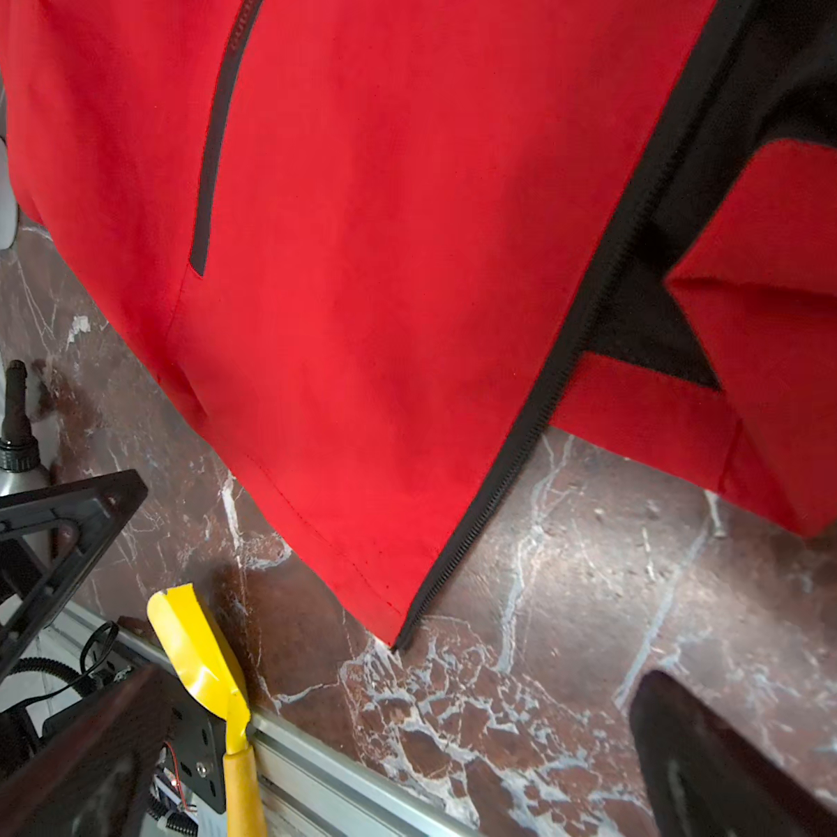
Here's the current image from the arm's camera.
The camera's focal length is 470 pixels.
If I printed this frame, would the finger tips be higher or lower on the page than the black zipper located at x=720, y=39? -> lower
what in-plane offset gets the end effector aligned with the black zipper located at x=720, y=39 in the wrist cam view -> right by 7.1 centimeters; up by 11.1 centimeters
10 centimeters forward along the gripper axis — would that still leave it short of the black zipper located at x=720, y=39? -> no
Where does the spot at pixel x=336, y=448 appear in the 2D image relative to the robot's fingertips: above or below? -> above
